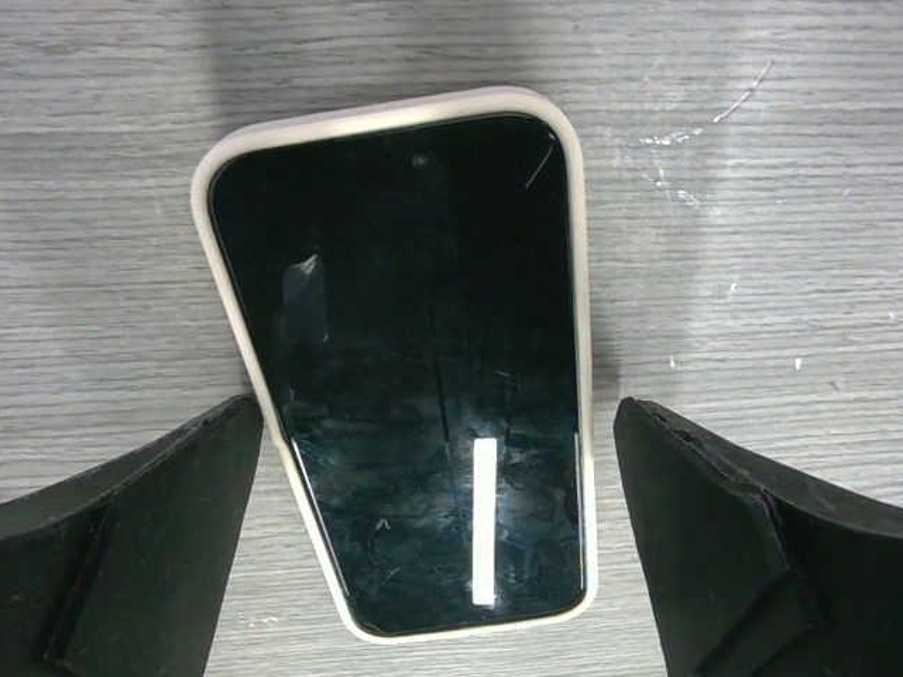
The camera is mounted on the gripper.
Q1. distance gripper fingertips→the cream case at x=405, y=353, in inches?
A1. 0.9 in

